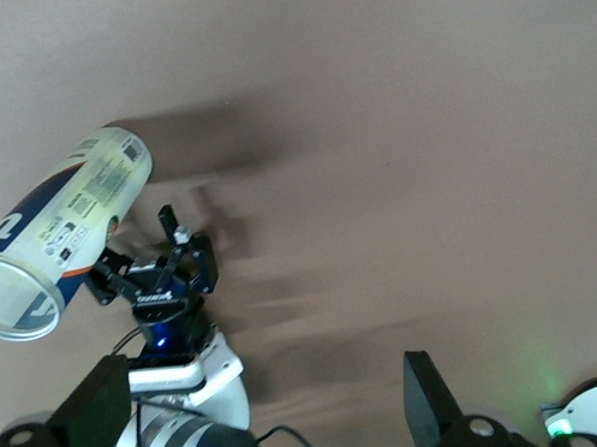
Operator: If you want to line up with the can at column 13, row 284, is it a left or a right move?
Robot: Left.
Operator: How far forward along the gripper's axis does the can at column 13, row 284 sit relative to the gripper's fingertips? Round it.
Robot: 19 centimeters.
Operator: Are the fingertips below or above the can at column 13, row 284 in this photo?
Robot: Below.
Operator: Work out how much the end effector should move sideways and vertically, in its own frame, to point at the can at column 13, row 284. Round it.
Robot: Left: 21 centimeters, down: 4 centimeters.
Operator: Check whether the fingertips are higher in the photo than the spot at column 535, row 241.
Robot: No.
